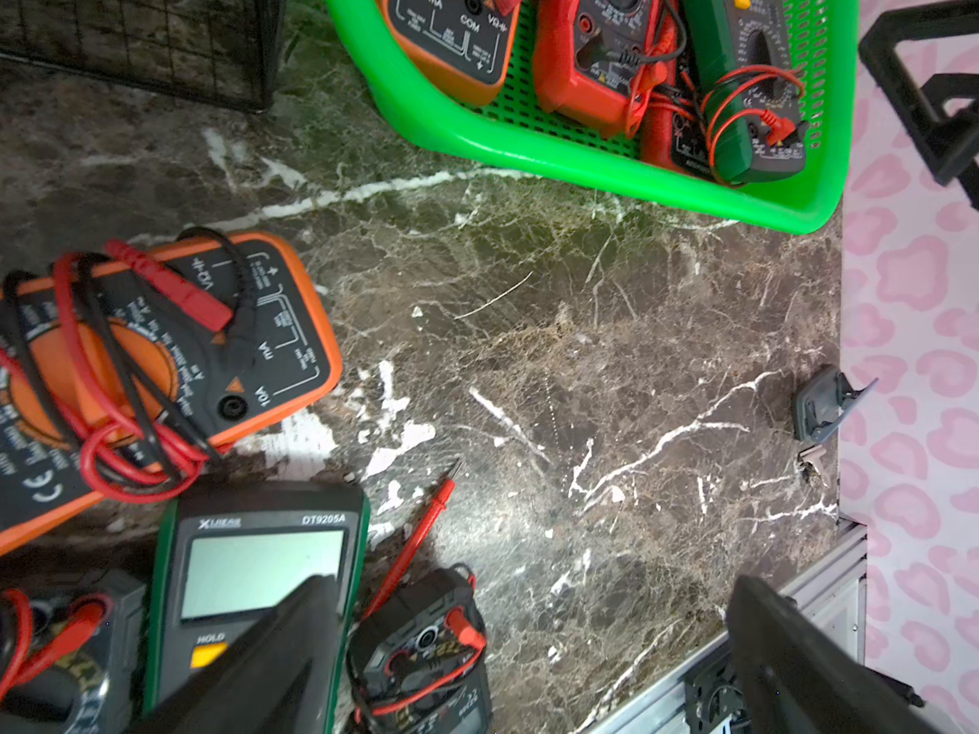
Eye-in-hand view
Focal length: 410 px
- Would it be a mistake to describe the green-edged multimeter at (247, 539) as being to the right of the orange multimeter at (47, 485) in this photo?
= no
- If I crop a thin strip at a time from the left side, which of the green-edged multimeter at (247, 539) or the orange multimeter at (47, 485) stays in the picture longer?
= the green-edged multimeter
